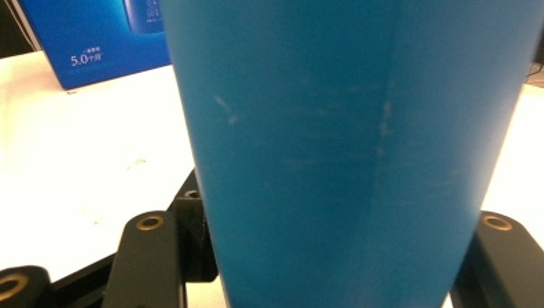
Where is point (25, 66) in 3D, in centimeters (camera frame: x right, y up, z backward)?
(-35.4, 12.6, -43.0)

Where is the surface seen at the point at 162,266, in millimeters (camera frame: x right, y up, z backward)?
(-22, -23, -62)

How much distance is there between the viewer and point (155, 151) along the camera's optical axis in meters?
0.242

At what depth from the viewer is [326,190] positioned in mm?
46

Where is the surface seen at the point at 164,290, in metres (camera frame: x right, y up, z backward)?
(-0.020, -0.025, -0.056)

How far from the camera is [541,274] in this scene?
5.7 centimetres

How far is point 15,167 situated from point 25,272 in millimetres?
227

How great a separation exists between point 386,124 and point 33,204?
9.31 inches

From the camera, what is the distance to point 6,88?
1.194 ft

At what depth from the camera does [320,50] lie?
0.035m

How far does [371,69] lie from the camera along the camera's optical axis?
36mm

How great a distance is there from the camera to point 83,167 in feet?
0.750

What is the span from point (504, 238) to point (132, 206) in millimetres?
190

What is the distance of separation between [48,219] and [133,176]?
0.055 meters

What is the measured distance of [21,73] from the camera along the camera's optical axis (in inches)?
15.94

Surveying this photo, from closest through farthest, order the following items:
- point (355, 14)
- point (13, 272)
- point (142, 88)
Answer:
1. point (355, 14)
2. point (13, 272)
3. point (142, 88)

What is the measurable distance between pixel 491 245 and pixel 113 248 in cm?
17.3

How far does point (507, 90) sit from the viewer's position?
0.133ft

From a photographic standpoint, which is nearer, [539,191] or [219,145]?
[219,145]

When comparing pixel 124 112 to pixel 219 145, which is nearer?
pixel 219 145

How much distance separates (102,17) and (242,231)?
1.242 feet

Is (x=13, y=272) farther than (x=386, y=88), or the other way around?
(x=13, y=272)

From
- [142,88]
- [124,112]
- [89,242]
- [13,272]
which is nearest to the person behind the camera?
[13,272]
